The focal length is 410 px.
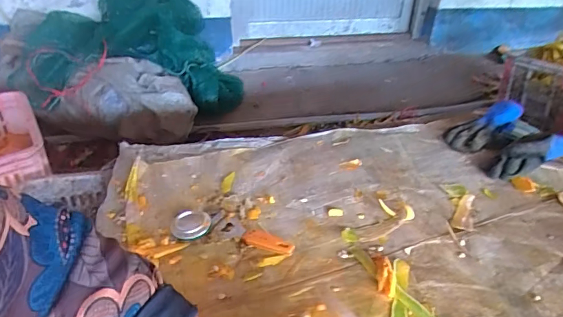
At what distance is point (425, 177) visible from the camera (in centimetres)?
80.8

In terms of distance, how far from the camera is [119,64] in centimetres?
136.7

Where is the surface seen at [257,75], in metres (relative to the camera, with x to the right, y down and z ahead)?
(-0.109, -0.369, 1.843)

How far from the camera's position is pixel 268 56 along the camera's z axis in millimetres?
1849

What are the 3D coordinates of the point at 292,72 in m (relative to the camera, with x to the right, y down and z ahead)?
(0.051, -0.388, 1.872)

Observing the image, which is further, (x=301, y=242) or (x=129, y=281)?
(x=301, y=242)

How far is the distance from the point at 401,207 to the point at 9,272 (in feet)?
2.017

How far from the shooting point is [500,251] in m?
0.665

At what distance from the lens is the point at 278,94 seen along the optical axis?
5.662ft

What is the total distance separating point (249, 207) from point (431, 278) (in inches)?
12.18

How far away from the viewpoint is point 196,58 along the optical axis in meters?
1.552

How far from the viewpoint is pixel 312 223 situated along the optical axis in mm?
692

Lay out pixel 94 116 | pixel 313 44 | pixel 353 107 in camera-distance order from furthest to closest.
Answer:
1. pixel 313 44
2. pixel 353 107
3. pixel 94 116

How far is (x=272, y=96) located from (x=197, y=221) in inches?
43.22

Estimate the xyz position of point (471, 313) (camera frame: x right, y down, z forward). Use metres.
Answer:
(0.255, 0.208, 0.554)

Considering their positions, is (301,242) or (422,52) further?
(422,52)

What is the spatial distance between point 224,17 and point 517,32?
1.467 m

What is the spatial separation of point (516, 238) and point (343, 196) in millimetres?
293

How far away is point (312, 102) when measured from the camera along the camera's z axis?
1.689 m

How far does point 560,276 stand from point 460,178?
246 millimetres

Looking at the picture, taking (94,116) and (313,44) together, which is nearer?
(94,116)

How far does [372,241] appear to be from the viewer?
66.3cm

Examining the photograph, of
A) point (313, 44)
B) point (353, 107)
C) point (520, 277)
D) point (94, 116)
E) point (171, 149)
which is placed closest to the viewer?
point (520, 277)
